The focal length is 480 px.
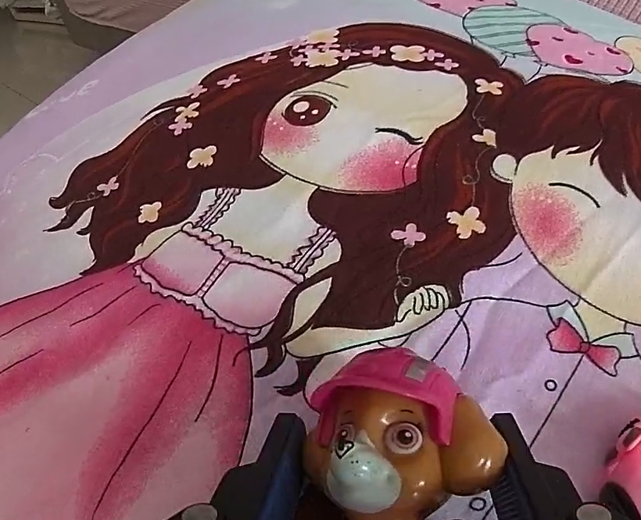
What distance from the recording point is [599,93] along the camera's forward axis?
0.633ft

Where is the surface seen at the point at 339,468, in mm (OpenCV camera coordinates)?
(3, 40, 86)

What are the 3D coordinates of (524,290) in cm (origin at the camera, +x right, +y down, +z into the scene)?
(6.5, 0.9, 14.5)

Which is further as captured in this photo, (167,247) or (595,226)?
(167,247)

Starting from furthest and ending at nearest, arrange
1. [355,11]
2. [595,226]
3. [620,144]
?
[355,11] > [620,144] > [595,226]

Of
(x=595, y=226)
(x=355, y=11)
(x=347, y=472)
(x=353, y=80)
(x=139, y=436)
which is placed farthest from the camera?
(x=355, y=11)

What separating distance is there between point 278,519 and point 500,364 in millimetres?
82

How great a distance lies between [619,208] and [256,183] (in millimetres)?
138

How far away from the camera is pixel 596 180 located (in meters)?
0.161

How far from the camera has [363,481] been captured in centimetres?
8.4

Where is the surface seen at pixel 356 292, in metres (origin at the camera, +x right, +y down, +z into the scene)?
(0.011, 0.010, 0.151)

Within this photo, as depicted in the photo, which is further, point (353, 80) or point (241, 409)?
point (353, 80)

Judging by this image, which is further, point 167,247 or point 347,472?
point 167,247

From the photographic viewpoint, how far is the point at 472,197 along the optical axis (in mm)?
165

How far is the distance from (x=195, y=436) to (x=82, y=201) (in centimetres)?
12.2

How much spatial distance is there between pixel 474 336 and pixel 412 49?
0.152 metres

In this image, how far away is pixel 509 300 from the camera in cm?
14.4

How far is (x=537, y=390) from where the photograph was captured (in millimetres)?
126

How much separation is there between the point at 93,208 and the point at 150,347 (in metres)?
0.078

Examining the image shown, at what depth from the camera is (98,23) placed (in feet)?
2.745

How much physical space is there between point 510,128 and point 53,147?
22.2 cm

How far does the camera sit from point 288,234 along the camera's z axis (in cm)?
16.7

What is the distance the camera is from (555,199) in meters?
0.159
